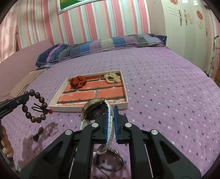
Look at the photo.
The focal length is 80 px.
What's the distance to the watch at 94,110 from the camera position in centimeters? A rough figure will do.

12cm.

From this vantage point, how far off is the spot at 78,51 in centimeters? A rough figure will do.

106cm.

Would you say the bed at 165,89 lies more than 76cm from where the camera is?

No.

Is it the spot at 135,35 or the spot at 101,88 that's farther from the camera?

The spot at 135,35.

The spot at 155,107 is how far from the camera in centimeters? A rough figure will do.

26cm.

